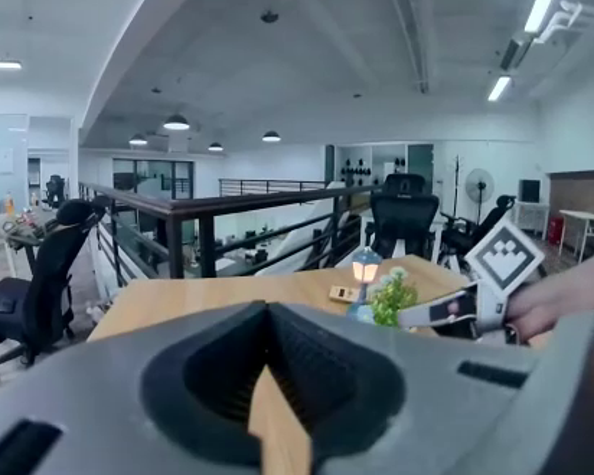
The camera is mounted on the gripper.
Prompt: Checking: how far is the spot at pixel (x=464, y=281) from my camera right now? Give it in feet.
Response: 2.5 feet

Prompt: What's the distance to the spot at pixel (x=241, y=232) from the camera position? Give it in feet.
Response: 28.8 feet

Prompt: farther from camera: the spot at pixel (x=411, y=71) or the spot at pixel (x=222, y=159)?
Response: the spot at pixel (x=222, y=159)

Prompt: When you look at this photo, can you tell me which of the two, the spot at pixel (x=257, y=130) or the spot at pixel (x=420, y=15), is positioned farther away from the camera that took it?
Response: the spot at pixel (x=257, y=130)

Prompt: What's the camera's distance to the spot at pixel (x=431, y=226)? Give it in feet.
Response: 6.1 feet

